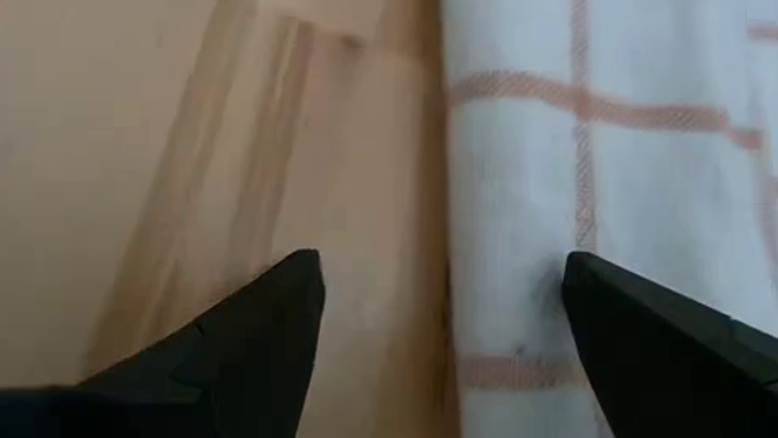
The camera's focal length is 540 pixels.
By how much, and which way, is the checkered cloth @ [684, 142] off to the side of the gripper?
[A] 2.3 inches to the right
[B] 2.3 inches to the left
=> A
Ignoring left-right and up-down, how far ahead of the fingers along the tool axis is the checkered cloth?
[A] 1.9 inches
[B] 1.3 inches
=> B
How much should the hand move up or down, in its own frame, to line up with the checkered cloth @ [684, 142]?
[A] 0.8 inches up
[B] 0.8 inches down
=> A
